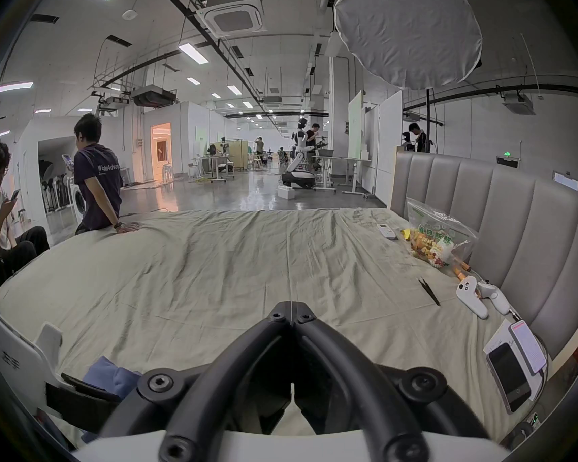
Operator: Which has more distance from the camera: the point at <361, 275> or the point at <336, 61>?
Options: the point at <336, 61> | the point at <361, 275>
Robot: the point at <336, 61>
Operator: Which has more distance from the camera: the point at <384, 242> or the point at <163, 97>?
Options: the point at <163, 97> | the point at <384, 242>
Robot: the point at <163, 97>
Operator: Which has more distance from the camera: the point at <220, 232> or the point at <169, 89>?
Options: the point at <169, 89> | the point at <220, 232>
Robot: the point at <169, 89>
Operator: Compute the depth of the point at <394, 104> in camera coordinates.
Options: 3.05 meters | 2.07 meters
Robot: 2.07 meters
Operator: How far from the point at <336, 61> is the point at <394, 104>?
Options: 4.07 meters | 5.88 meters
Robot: 4.07 meters
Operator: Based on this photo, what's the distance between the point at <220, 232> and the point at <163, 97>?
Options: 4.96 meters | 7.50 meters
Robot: 7.50 meters
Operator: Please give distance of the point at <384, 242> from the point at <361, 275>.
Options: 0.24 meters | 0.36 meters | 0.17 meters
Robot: 0.24 meters
